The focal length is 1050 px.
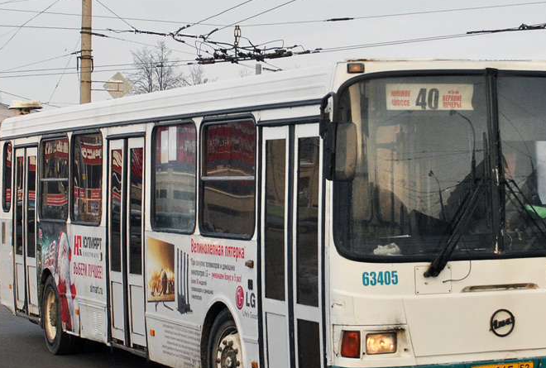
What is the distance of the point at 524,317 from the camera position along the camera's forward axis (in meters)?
7.17

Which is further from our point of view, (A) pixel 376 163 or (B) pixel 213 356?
(B) pixel 213 356

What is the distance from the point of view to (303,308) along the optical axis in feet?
24.5

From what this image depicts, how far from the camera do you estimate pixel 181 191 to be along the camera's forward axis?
960 cm

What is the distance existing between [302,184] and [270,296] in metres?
0.96

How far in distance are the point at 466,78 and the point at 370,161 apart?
0.95m

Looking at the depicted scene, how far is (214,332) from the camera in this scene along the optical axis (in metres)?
8.95

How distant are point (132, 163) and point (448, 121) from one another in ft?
14.4

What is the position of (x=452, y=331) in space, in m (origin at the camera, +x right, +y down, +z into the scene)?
(1.20, 0.99, 7.02)

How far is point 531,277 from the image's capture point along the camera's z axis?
7185mm

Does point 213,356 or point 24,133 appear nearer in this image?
point 213,356

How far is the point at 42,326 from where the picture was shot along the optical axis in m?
13.5

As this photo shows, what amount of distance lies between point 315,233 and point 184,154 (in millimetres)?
2608

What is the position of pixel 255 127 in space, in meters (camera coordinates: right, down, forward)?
(-0.14, -0.45, 8.37)

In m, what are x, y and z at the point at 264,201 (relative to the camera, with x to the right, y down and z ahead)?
(-0.07, 0.13, 8.11)

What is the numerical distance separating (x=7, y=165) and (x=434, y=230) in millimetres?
9043

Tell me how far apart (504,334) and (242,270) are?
7.34 feet

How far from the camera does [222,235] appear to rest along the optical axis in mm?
8734

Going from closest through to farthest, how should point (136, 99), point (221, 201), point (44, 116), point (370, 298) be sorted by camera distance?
point (370, 298)
point (221, 201)
point (136, 99)
point (44, 116)

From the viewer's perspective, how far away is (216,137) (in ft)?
29.5

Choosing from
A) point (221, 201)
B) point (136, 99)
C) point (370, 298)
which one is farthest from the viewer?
point (136, 99)

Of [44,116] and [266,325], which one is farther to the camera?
[44,116]

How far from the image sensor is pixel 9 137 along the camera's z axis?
574 inches
